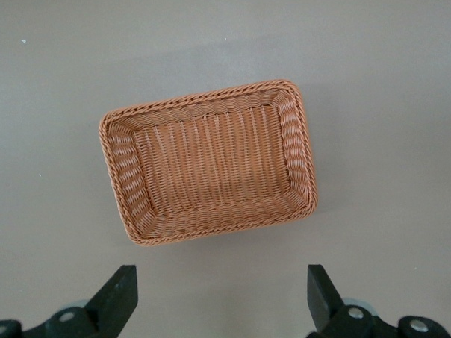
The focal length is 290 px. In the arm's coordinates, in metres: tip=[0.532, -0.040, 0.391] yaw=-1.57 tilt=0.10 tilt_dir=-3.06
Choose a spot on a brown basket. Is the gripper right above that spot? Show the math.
Brown basket: at (211, 163)
Where the gripper would land: (234, 158)
Gap right in the picture ≈ -0.043 m
Gap up in the picture ≈ -0.008 m
Picture right, in the arm's axes = (cos(yaw), sin(yaw)) = (cos(-1.57), sin(-1.57)) = (0.001, -1.000)
Picture up, in the arm's axes = (-sin(yaw), cos(yaw)) = (1.000, 0.001)
Move = gap right · picture right + gap up · picture up = -0.043 · (0.001, -1.000) + (-0.008) · (1.000, 0.001) = (-0.008, 0.043) m
Target = tip + move = (0.532, -0.040) + (-0.008, 0.043) = (0.524, 0.003) m
Length of the move = √((-0.008)² + 0.043²) = 0.044 m
Lined up (within 0.02 m)? 0.044 ≥ 0.02, so no
